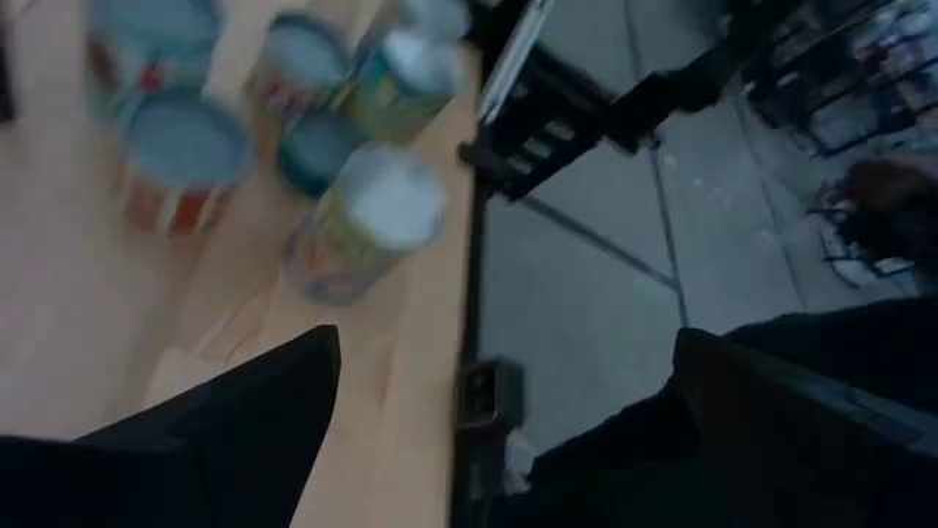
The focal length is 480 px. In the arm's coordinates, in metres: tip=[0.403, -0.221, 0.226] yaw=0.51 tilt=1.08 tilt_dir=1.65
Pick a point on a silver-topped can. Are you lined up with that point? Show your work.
Silver-topped can: at (298, 79)
Where the gripper would land if lowered vertically: (237, 482)
Offset right in the picture ≈ -0.042 m (measured parallel to the ground, though from here the point appears right of the landing spot)
Offset up in the picture ≈ 0.244 m
Picture right, in the arm's axes = (cos(yaw), sin(yaw)) = (cos(0.51), sin(0.51)) = (0.873, 0.488)
Picture up, in the arm's axes = (-sin(yaw), cos(yaw)) = (-0.488, 0.873)
Move = offset right × picture right + offset up × picture up = -0.042 × (0.873, 0.488) + 0.244 × (-0.488, 0.873) = (-0.156, 0.193) m
Target = tip + move = (0.403, -0.221) + (-0.156, 0.193) = (0.247, -0.028) m
Distance to move = √((-0.156)² + 0.193²) = 0.248 m
Lined up (within 0.02 m)? 0.248 ≥ 0.02, so no
